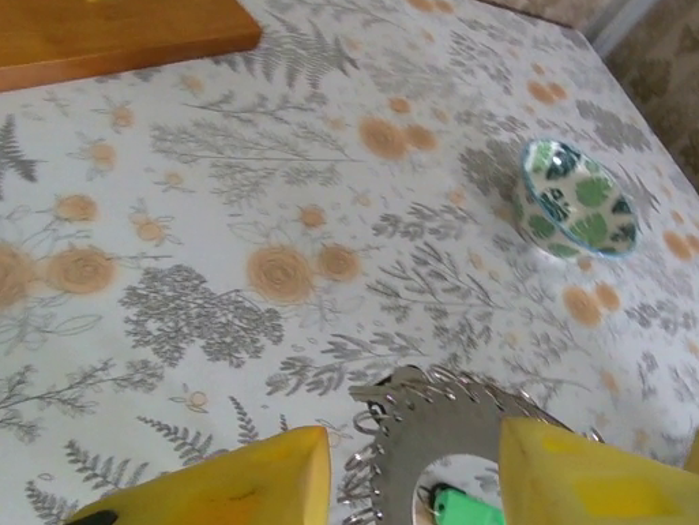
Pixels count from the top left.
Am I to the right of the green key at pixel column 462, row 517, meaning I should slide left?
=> no
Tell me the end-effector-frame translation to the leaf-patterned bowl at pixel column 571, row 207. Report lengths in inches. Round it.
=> Move 6 in to the right, 4 in down and 16 in forward.
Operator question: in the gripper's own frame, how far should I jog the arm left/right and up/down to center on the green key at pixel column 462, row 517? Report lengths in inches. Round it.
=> The sideways and vertical offset from the gripper's axis to the green key at pixel column 462, row 517 is 1 in to the right and 7 in down.
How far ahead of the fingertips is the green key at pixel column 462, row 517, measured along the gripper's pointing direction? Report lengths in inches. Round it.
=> 5 in forward.
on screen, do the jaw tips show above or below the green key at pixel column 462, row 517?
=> In the picture, the jaw tips are above the green key at pixel column 462, row 517.
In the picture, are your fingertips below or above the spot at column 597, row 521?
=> In the picture, the fingertips are above the spot at column 597, row 521.
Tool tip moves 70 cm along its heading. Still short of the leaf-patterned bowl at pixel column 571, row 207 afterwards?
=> no
